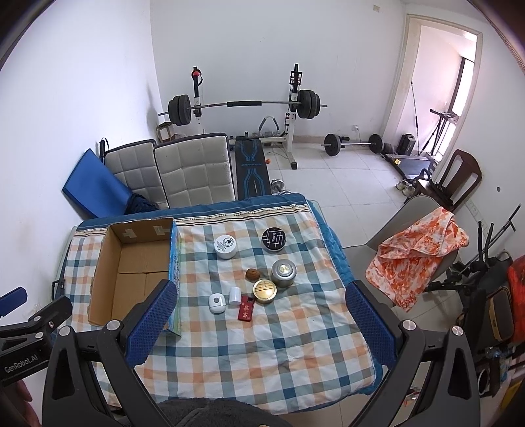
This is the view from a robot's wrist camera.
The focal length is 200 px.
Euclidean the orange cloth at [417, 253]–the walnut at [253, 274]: 73.9 cm
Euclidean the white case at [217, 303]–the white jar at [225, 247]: 17.5 cm
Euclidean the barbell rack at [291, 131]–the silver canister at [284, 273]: 201.2 cm
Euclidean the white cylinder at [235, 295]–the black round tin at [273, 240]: 21.4 cm
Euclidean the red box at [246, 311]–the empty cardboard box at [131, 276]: 39.6 cm
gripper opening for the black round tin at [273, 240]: 7.8 cm
